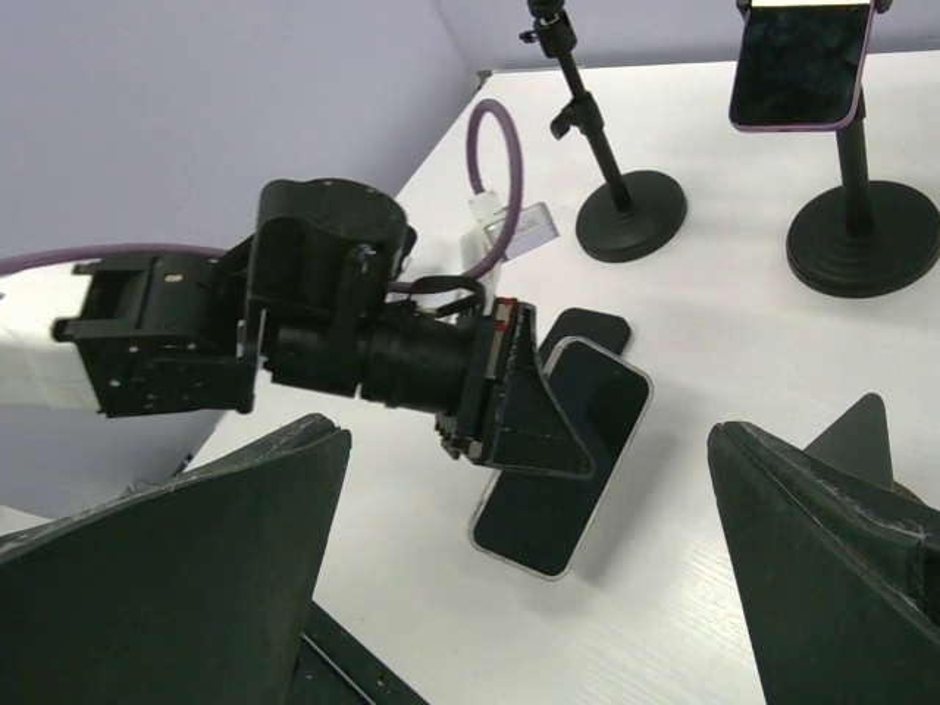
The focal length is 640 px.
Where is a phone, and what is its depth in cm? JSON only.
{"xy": [807, 35], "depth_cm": 35.8}
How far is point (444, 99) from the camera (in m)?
0.965
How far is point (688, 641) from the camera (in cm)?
39.8
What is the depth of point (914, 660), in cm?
7.0
